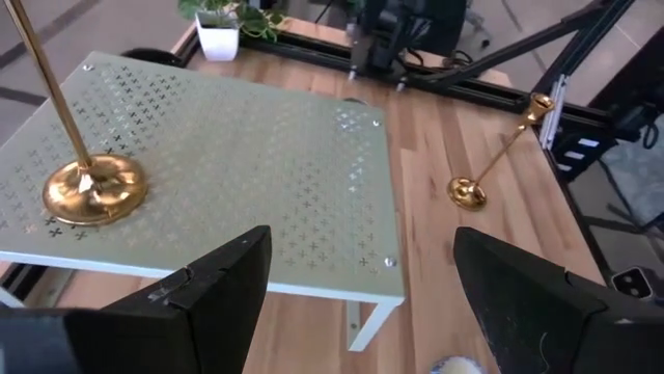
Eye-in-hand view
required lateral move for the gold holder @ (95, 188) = left
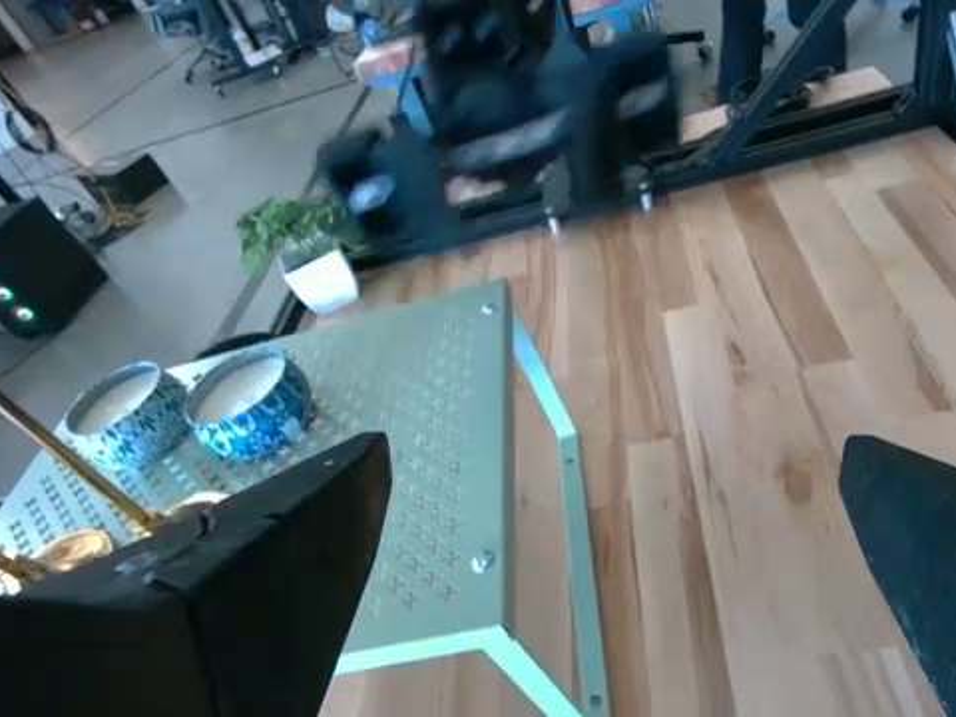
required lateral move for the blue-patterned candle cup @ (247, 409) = left
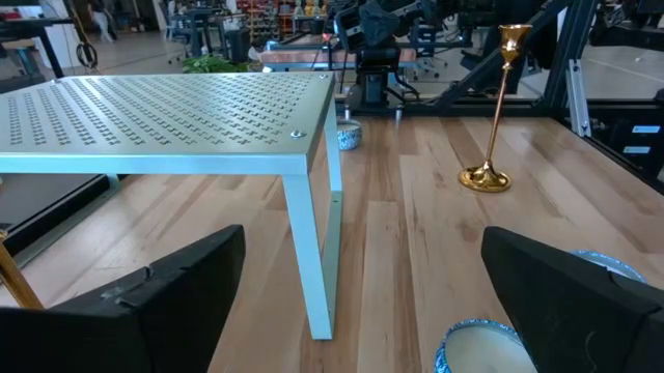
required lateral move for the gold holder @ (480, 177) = right
